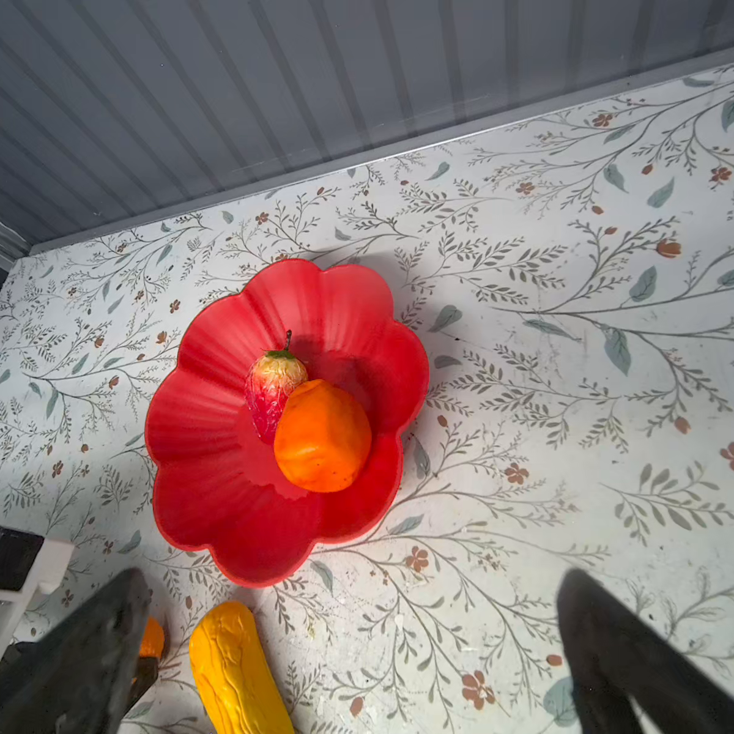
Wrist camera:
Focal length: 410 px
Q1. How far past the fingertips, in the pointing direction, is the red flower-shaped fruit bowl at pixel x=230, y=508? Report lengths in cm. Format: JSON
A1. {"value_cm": 19.3}

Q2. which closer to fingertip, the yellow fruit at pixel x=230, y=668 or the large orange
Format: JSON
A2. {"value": "large orange"}

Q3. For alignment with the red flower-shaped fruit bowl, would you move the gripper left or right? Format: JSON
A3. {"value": "left"}

